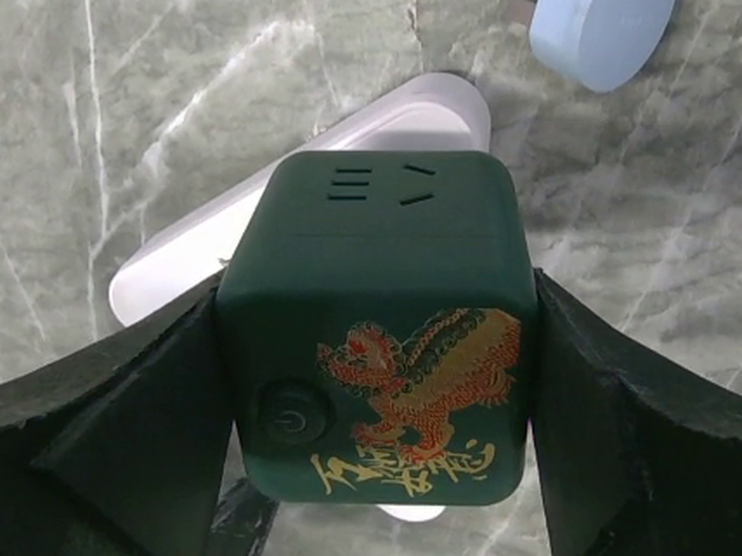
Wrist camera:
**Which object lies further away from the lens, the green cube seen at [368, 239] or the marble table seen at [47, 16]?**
Of the two, the green cube seen at [368, 239] and the marble table seen at [47, 16], the farther is the marble table.

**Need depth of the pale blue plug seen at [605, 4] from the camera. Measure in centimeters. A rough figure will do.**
In this image, the depth of the pale blue plug seen at [605, 4] is roughly 15 centimeters.

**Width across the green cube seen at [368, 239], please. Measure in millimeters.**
The width of the green cube seen at [368, 239] is 54 millimeters.

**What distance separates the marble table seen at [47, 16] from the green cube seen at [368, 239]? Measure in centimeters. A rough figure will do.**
A string stretched from the marble table seen at [47, 16] to the green cube seen at [368, 239] would measure 20 centimeters.

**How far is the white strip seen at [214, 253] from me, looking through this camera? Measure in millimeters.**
The range from the camera to the white strip seen at [214, 253] is 205 millimeters.

